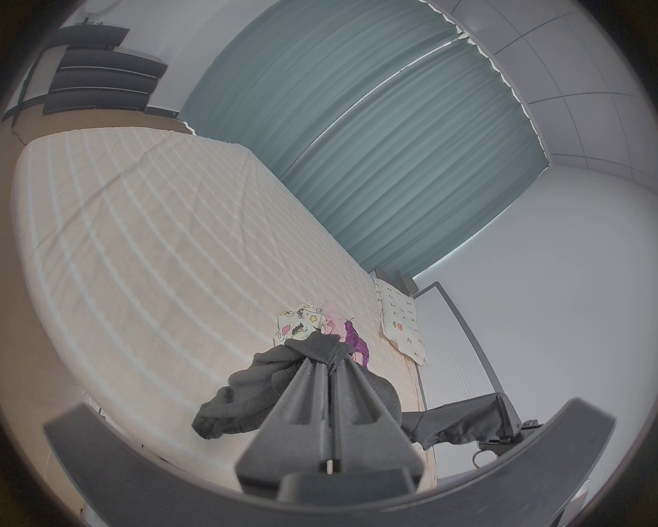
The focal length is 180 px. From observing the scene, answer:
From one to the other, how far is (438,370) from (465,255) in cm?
112.2

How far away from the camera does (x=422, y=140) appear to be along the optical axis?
126.9cm

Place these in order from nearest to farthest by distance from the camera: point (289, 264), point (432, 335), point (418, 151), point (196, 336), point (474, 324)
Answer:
point (196, 336), point (289, 264), point (474, 324), point (432, 335), point (418, 151)

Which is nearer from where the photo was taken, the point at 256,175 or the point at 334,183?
the point at 256,175

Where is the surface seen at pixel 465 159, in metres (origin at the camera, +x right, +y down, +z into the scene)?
(1.284, -0.970, 1.251)

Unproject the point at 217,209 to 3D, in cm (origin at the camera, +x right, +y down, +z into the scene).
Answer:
(-40.5, -19.5, 57.4)

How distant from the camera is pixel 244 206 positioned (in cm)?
72.0

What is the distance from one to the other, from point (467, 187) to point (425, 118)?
2.476 feet

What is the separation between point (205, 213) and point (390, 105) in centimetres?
167.2

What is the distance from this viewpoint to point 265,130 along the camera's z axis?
4.625 ft

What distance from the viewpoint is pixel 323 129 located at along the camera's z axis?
1358 millimetres

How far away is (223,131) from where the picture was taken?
143.5 centimetres

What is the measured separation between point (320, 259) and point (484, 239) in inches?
63.41

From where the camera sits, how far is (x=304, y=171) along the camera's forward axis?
1.547 meters

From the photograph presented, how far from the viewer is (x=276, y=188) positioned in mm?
1146

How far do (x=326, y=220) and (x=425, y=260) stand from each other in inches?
44.60

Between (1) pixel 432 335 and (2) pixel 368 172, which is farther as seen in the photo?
(2) pixel 368 172

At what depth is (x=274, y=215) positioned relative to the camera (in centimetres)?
89.1

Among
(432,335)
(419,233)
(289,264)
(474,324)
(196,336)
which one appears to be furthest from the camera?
(419,233)

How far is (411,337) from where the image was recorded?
3.396 ft

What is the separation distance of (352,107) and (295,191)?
3.073 feet

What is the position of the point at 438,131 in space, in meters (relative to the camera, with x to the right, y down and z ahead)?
(0.982, -1.172, 1.200)
